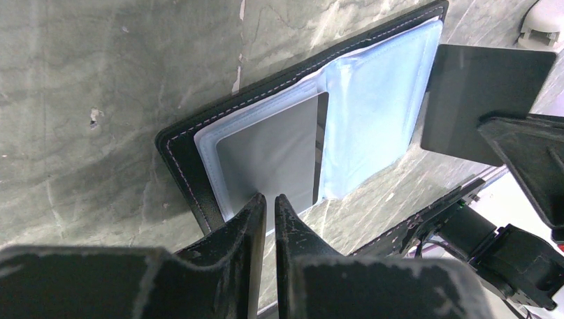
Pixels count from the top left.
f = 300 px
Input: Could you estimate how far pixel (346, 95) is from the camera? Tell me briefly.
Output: 141 millimetres.
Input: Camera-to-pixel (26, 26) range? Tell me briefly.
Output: Maybe 70 millimetres.
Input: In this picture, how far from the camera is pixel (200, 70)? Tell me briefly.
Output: It's about 102 millimetres away.
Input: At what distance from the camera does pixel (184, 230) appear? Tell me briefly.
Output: Roughly 144 millimetres.
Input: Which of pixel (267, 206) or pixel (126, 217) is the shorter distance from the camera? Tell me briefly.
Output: I'd say pixel (126, 217).
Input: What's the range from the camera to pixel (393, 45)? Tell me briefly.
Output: About 141 millimetres.
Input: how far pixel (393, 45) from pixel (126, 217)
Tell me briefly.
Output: Roughly 139 millimetres.
